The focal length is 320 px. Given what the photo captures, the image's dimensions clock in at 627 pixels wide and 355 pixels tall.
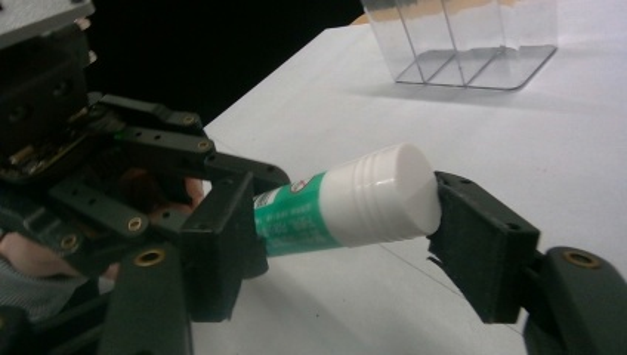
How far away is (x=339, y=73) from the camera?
420 millimetres

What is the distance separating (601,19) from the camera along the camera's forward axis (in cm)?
24.2

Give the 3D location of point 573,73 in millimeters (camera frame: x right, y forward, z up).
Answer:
(178, 218, 71)

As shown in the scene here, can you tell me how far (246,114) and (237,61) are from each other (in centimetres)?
61.5

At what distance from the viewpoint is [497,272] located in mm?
69

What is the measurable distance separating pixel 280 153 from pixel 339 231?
250 mm

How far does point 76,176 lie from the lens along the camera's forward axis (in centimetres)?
13.7

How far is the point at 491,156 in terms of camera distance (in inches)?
7.96

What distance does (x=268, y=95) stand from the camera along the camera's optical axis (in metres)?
0.490

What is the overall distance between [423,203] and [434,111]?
8.07 inches

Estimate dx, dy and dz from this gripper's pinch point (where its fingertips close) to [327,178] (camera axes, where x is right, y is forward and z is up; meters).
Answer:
(-0.004, -0.007, 0.006)

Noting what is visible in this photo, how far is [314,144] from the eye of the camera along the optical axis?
0.323m

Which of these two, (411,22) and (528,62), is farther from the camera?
(411,22)

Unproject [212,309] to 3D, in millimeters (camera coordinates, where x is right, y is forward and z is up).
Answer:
(-23, 72, -30)

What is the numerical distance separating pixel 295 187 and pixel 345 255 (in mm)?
104

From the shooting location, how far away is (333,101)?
1.215ft

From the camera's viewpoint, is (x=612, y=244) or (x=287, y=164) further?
(x=287, y=164)

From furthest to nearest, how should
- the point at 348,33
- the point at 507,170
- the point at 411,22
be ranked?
the point at 348,33 > the point at 411,22 > the point at 507,170

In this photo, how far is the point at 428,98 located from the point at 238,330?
0.236 metres

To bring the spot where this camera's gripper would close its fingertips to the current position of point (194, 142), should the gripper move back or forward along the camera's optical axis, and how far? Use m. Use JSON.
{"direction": "forward", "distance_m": 0.034}

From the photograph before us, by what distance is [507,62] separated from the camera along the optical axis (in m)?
0.221

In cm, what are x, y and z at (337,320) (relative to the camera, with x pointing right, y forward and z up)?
(1.4, 17.6, -7.8)

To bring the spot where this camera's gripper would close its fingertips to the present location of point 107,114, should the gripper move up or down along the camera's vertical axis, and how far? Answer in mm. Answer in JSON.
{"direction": "up", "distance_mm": 37}

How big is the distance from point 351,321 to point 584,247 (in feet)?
0.374

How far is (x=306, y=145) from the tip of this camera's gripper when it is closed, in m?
0.219

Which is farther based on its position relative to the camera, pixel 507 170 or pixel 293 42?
pixel 293 42

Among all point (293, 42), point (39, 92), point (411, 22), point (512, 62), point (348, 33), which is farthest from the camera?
point (293, 42)
